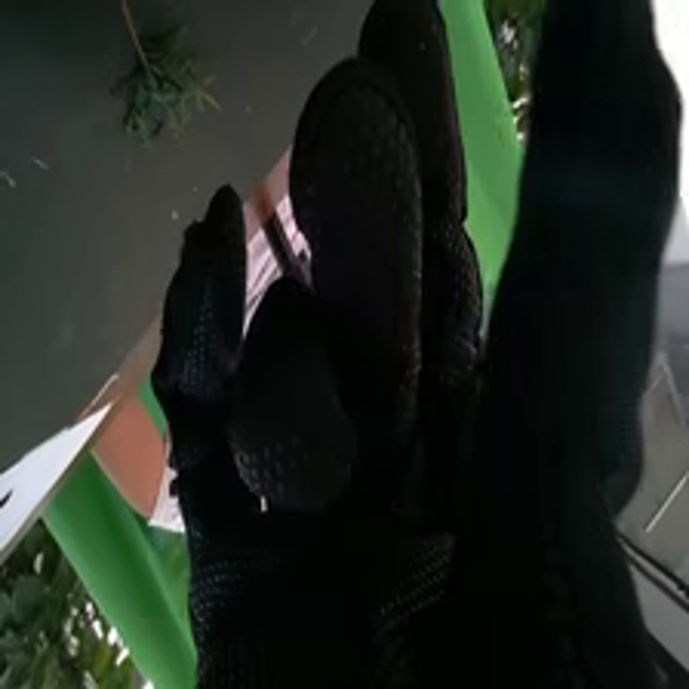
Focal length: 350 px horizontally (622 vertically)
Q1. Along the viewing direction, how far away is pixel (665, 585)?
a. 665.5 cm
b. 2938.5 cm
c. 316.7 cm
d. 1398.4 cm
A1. c

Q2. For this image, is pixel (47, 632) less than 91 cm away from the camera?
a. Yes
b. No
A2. b

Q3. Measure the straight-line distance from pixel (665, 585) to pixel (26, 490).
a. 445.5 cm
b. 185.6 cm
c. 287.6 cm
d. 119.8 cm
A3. a

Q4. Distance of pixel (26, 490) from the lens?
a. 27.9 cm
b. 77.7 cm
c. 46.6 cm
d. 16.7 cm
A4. a

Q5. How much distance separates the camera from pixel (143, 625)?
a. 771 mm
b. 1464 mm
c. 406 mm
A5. b

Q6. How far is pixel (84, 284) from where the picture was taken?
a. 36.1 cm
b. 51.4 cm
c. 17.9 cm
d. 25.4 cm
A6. c

